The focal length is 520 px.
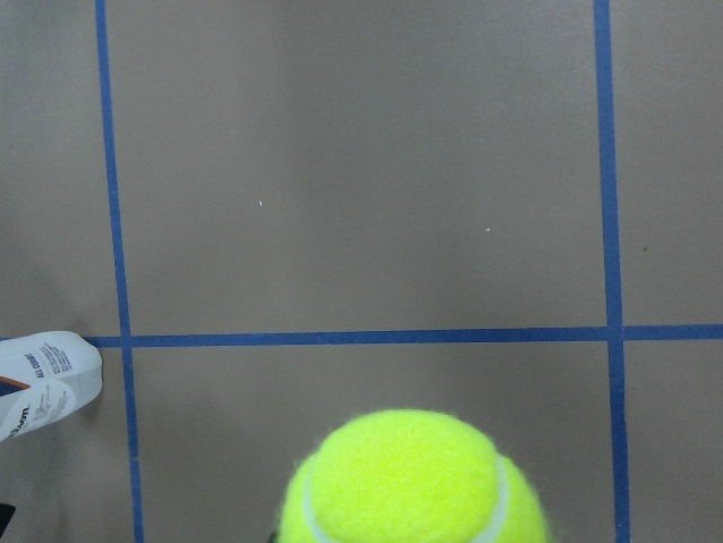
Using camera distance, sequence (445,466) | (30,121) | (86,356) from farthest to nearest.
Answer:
(30,121)
(86,356)
(445,466)

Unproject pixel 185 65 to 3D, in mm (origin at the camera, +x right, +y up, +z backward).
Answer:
(-147, 172, -435)

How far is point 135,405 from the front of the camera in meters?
0.460

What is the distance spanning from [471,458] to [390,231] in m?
0.264

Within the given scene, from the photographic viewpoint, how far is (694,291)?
13.69 inches

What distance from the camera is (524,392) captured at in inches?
14.86

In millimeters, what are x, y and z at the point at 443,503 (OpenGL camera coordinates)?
(21, -60, -134)

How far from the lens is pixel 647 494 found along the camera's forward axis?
360 mm

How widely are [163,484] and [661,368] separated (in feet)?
1.335

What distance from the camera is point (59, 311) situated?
18.74 inches

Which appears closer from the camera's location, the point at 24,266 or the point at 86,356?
the point at 86,356

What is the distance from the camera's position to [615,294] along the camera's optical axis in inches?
14.16

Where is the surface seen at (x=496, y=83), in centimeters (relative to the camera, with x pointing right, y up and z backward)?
(9.7, 13.5, -37.4)

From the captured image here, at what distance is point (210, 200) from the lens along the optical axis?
434 millimetres

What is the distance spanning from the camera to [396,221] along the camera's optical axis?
15.59 inches

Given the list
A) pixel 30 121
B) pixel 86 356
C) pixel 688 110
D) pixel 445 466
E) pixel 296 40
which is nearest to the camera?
pixel 445 466

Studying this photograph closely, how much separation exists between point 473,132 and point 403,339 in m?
0.162

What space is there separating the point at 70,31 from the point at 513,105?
389 millimetres

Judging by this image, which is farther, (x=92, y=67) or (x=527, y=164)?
(x=92, y=67)

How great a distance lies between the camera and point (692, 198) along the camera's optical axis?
13.61 inches

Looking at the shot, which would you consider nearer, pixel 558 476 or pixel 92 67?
pixel 558 476

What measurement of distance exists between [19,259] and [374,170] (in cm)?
34.5

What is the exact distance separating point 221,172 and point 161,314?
133 mm
